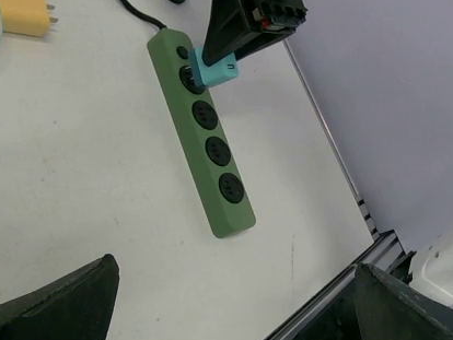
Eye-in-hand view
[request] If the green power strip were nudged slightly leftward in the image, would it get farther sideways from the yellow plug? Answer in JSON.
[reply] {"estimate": "no"}
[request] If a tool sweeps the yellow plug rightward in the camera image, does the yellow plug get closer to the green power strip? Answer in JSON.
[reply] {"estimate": "yes"}
